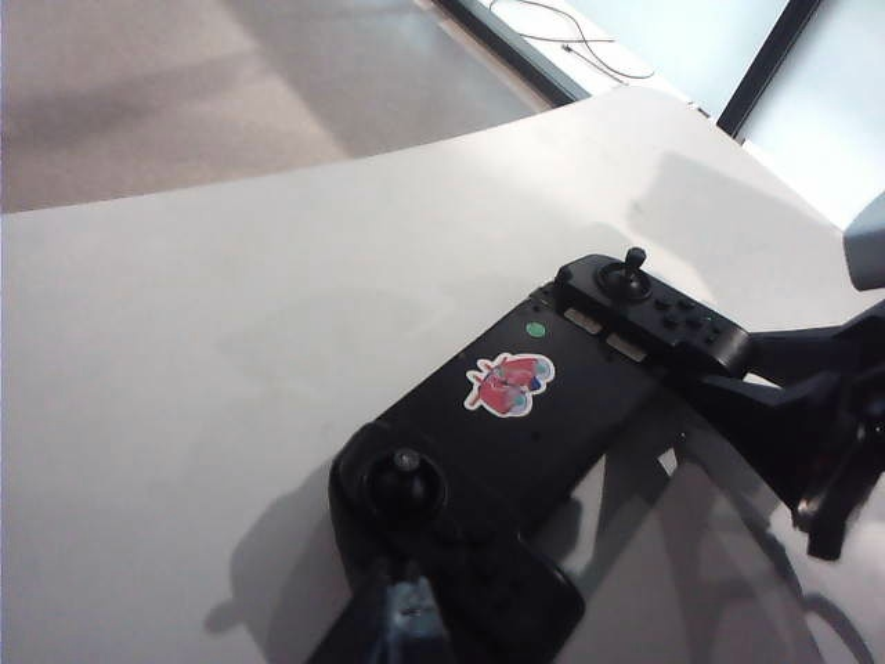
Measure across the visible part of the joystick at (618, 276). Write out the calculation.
Physical size ~ 2.5 cm
Opposite edges: (598, 279), (643, 273)
Size in pixels = sqrt((643 - 598)**2 + (279 - 273)**2) = 45 px
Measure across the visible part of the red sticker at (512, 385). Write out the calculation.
Physical size ~ 3.5 cm
Opposite edges: (471, 383), (545, 387)
Size in pixels = sqrt((545 - 471)**2 + (387 - 383)**2) = 74 px
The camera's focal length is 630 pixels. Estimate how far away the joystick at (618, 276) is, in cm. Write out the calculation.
Distance from the camera = focal length * physical size / size in pixels = 630 * 2.5 / 45 = 35.0 cm
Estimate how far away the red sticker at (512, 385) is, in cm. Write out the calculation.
Distance from the camera = focal length * physical size / size in pixels = 630 * 3.5 / 74 = 29.8 cm
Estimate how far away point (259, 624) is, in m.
0.228
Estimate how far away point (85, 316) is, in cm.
29.0
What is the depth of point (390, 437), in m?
0.245
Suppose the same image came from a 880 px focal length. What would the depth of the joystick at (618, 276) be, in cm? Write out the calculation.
Distance from the camera = focal length * physical size / size in pixels = 880 * 2.5 / 45 = 48.9 cm
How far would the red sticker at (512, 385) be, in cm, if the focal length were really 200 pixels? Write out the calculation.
Distance from the camera = focal length * physical size / size in pixels = 200 * 3.5 / 74 = 9.5 cm
